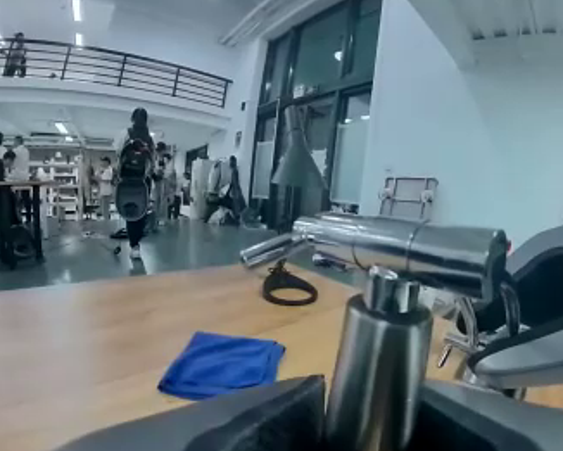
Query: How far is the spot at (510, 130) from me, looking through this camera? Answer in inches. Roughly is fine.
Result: The spot at (510, 130) sits about 72 inches away.
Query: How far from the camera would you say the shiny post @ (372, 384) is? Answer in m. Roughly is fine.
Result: The depth is 0.07 meters.
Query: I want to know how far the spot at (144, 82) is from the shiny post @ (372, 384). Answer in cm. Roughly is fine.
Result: It's about 620 centimeters.
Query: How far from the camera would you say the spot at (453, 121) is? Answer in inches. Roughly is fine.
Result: That's 90 inches.
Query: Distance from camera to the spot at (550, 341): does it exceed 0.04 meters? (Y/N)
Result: Y.
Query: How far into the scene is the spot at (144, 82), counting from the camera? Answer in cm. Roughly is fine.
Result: The camera is 483 centimeters from the spot at (144, 82).
